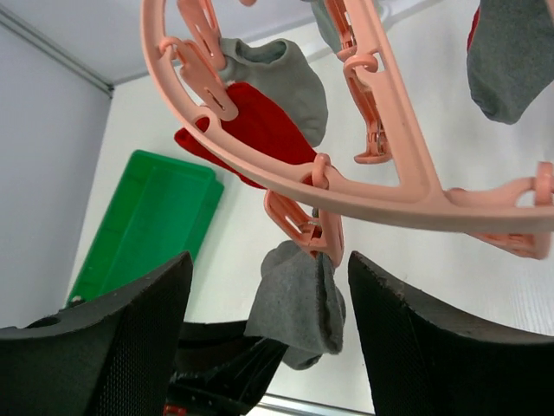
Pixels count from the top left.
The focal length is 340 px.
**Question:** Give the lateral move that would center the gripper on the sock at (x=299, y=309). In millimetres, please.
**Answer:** right: 17 mm

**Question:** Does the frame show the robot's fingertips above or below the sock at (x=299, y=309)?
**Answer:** above

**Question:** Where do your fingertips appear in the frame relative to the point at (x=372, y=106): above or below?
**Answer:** below

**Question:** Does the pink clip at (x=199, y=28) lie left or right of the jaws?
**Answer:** left

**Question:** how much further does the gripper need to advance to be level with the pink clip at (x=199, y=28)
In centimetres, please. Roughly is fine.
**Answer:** 15 cm

